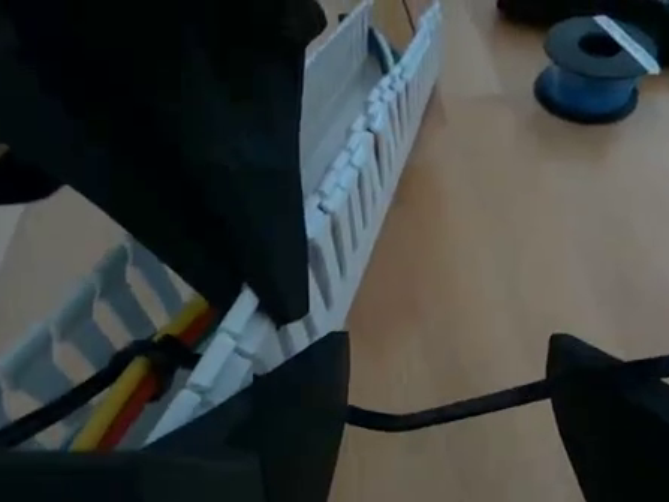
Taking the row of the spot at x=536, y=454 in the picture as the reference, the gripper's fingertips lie above it.
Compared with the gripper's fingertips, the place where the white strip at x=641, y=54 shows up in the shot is higher.
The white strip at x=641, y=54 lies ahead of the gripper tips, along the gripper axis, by 10 inches.
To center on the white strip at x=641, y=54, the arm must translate right.
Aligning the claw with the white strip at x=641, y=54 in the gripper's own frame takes 6 inches right and 3 inches up.
